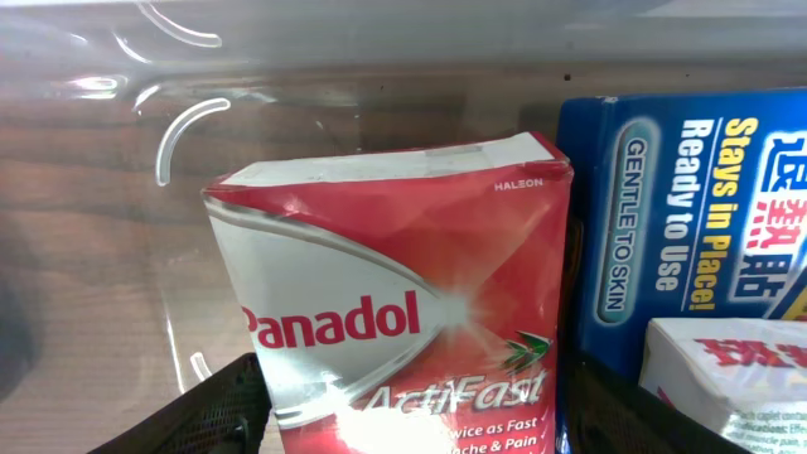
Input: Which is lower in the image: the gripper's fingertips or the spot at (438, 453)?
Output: the spot at (438, 453)
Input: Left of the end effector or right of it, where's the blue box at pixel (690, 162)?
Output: right
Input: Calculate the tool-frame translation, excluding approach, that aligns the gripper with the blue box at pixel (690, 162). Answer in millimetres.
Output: right by 57, up by 48
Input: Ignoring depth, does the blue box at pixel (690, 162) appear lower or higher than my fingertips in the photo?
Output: higher
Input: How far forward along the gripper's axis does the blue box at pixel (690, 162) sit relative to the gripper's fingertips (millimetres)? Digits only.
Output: 8
